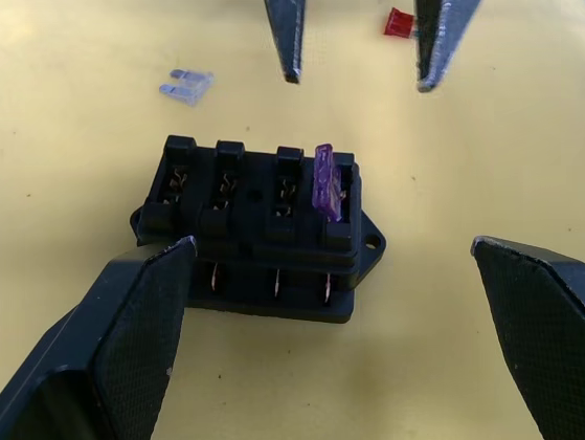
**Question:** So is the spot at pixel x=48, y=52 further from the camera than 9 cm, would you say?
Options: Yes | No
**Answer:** Yes

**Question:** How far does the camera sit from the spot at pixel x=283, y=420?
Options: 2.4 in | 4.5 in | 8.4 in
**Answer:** 4.5 in

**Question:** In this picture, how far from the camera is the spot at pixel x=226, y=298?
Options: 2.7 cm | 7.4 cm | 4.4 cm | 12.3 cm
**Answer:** 12.3 cm

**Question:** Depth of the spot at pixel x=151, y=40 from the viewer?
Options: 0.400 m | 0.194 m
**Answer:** 0.194 m

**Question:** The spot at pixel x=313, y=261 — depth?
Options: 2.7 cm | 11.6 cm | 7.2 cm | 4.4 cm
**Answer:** 11.6 cm

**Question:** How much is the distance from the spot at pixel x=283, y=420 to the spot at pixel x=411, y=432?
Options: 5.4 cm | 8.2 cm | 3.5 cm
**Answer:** 3.5 cm

